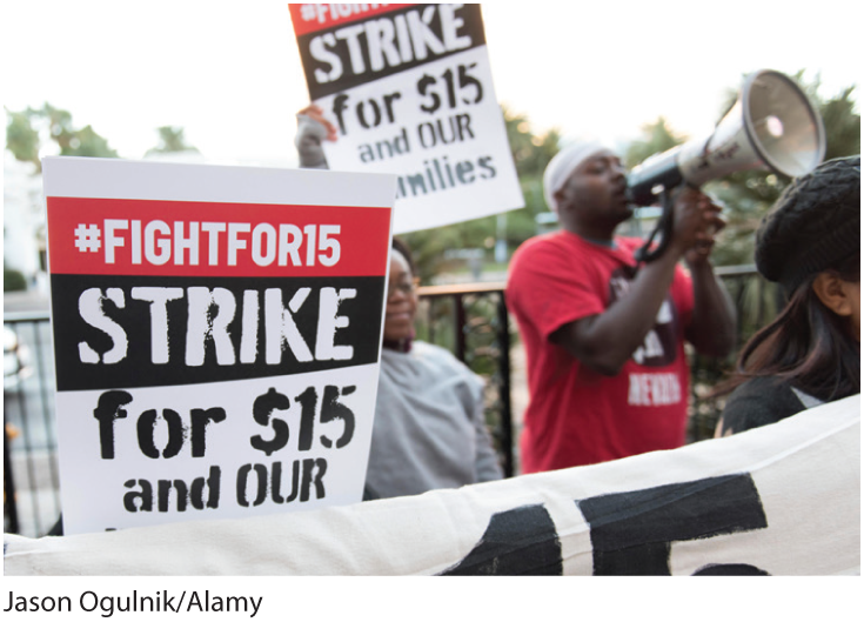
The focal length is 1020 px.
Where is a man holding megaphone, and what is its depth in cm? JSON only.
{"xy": [634, 285], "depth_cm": 219.9}
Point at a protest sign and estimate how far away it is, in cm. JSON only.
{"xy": [213, 338], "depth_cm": 138.2}
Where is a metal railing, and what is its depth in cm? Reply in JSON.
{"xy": [439, 325], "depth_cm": 350.6}
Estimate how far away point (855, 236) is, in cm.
157.0
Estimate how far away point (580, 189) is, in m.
2.37
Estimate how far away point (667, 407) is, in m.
2.24
